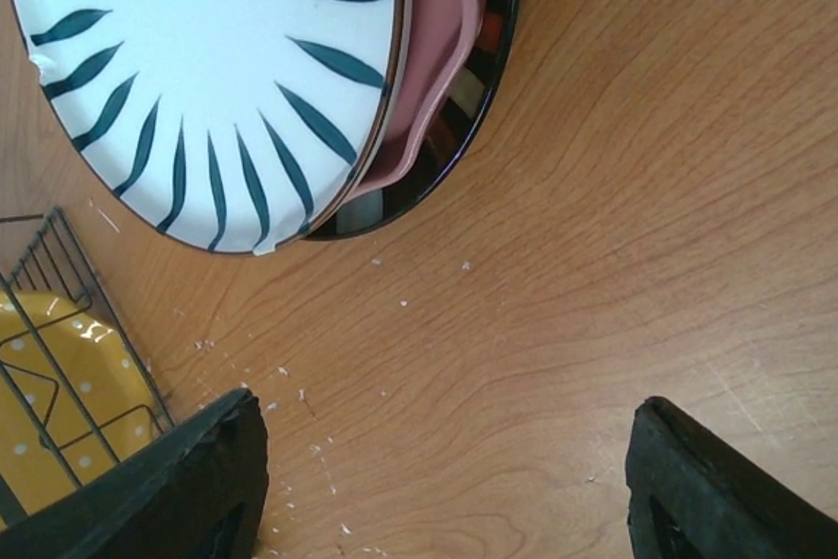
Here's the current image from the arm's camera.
Operator: Can you say whether the gripper must move left to come in line with the dark-rimmed plate @ <489, 62>, which is not moving? Return JSON.
Robot: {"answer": false}
Operator: Looking at this image, would you say the pink plate @ <439, 3> sits within 0.07 meters of the gripper's fingertips in a direct line? Return JSON.
Robot: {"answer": false}
Operator: In the camera frame, which vertical direction should the end effector take to avoid the dark-rimmed plate @ <489, 62>: down or up? Return JSON.
Robot: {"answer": "down"}
